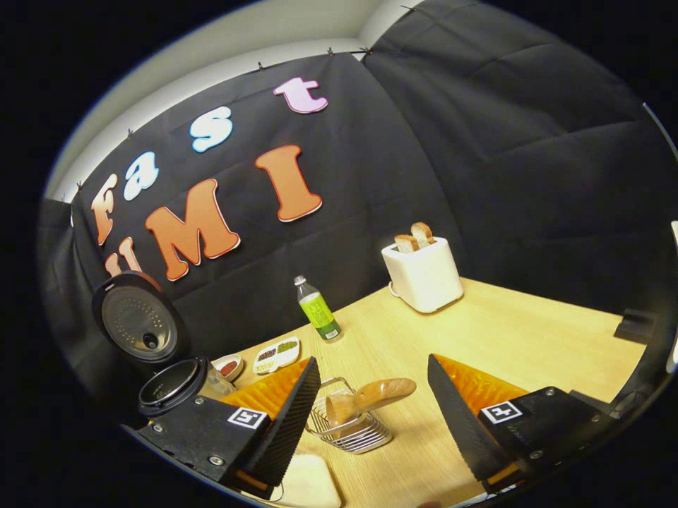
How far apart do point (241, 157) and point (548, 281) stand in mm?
1262

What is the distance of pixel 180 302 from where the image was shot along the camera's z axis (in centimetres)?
75.9

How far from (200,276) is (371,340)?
0.69 m

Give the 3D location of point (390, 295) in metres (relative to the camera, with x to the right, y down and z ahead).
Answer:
(0.170, 0.158, 0.722)

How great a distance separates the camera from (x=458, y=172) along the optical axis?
0.75 m

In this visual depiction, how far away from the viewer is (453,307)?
47.1cm

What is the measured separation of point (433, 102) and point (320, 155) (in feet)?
1.74

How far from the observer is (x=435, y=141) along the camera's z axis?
774 mm

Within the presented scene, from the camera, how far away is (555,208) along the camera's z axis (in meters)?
0.44

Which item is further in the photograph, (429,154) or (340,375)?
(429,154)

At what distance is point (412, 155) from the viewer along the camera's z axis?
853 millimetres

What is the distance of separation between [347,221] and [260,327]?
57.4 centimetres

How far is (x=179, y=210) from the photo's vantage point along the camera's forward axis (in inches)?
28.40

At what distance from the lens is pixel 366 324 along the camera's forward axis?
0.60 metres

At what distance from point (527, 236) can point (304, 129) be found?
3.141 feet

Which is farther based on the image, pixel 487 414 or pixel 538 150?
pixel 538 150

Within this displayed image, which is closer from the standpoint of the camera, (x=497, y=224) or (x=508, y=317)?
(x=508, y=317)

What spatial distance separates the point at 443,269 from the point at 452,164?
1.909ft

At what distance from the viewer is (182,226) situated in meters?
0.73

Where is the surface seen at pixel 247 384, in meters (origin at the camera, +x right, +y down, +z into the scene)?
(-0.267, 0.401, 0.490)

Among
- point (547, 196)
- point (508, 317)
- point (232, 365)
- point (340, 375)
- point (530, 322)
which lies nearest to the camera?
point (530, 322)

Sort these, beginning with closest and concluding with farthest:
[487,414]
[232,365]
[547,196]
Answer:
[487,414]
[547,196]
[232,365]

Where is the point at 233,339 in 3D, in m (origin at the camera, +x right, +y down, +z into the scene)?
(-0.449, 0.393, 0.806)
